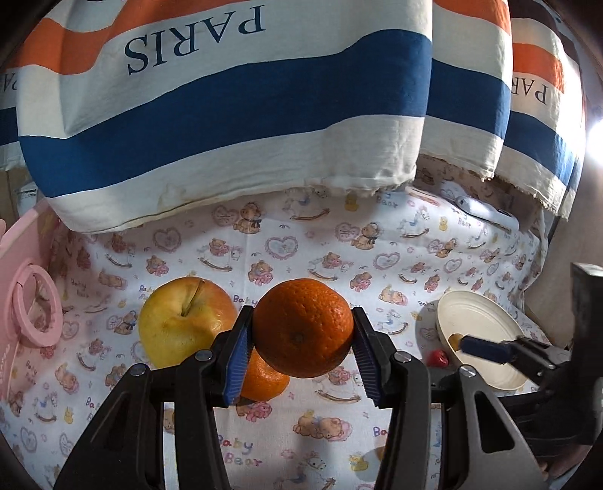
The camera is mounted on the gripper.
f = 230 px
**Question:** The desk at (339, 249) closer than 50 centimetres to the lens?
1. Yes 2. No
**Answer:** 1

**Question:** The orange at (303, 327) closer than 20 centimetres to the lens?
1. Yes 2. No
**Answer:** 1

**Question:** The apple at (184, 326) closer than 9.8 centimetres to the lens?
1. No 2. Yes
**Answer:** 1

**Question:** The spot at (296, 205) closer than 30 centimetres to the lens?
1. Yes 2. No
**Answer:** 1

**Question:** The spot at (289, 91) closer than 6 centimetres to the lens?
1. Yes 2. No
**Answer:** 2

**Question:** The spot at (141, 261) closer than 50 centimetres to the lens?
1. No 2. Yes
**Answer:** 2

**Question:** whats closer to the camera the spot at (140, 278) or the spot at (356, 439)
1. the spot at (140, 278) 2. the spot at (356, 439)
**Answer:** 2

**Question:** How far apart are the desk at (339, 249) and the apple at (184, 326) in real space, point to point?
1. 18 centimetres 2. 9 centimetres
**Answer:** 1

